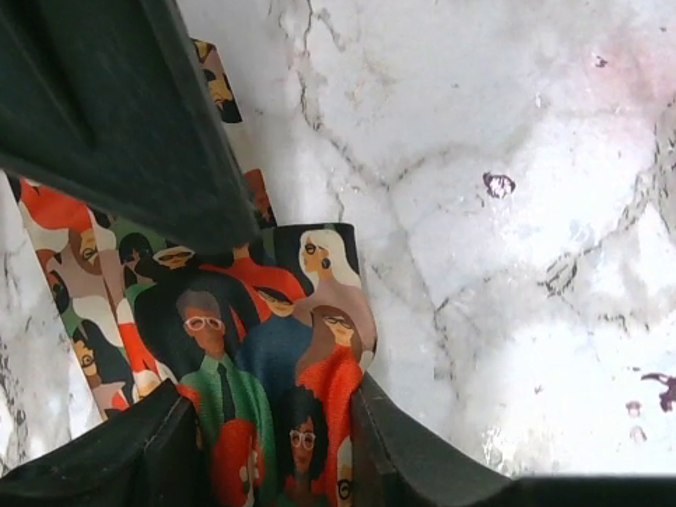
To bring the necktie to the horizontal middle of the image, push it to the right.
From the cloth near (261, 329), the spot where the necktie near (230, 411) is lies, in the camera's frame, 6 mm left, 17 mm down and 8 mm back.
